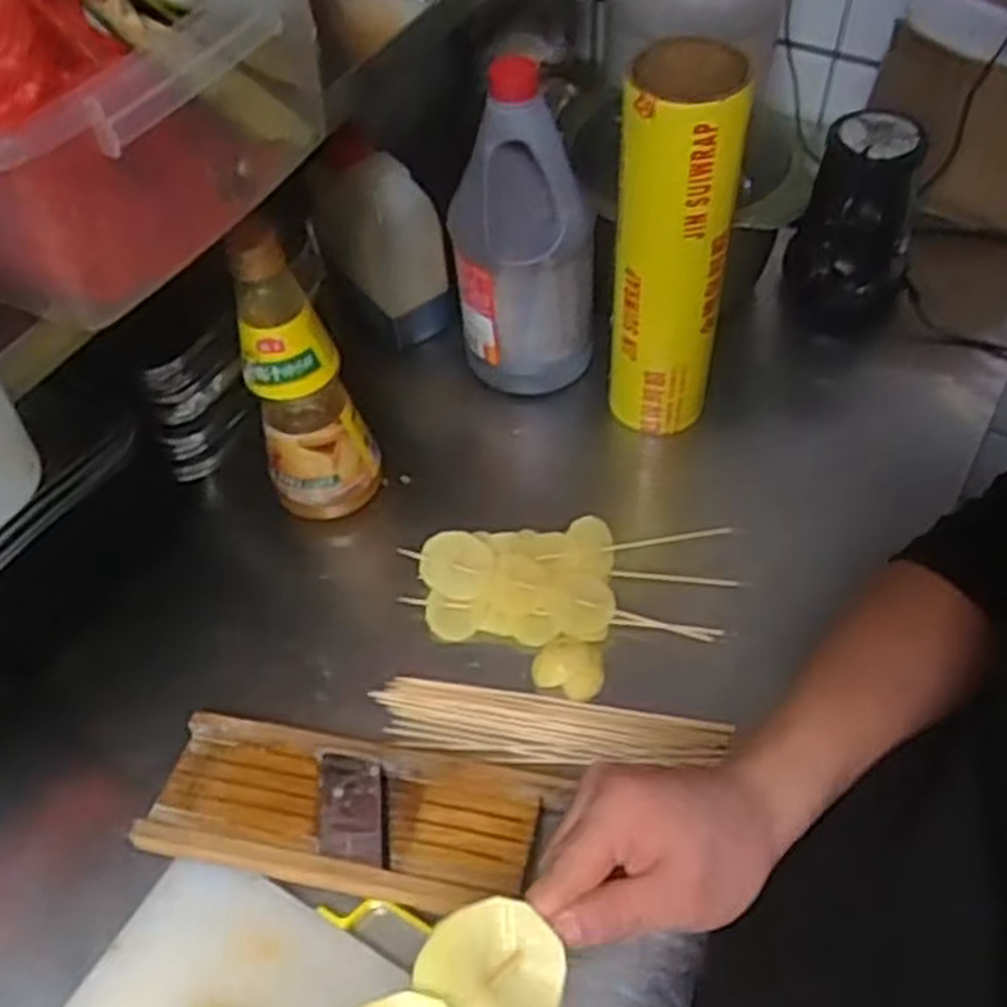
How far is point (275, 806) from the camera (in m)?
0.638
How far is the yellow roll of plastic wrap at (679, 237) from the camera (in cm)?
75.9
